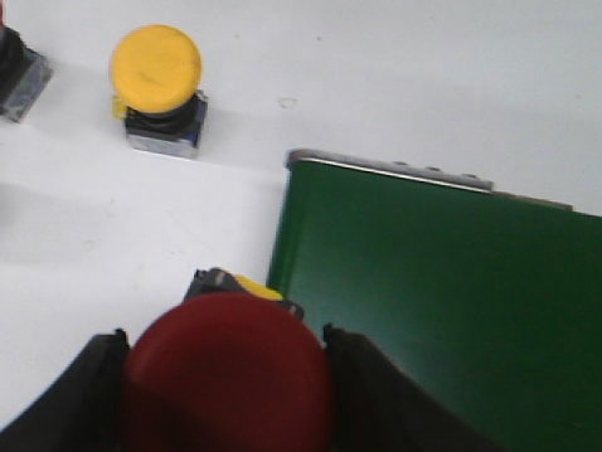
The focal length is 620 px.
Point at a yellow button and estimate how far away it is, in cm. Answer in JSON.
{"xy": [155, 69], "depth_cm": 25.4}
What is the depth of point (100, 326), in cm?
30.7
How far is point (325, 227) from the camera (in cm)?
24.7
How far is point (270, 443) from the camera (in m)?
0.106
